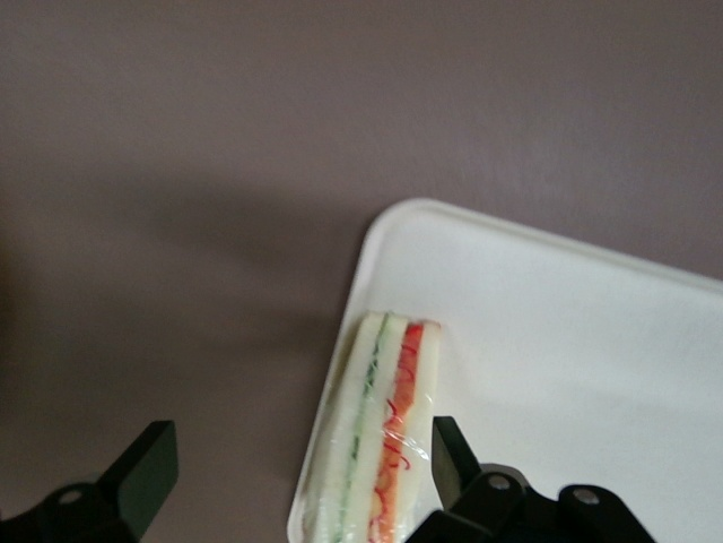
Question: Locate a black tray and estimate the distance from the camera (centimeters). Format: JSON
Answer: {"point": null, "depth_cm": null}

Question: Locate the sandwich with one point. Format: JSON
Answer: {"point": [379, 436]}

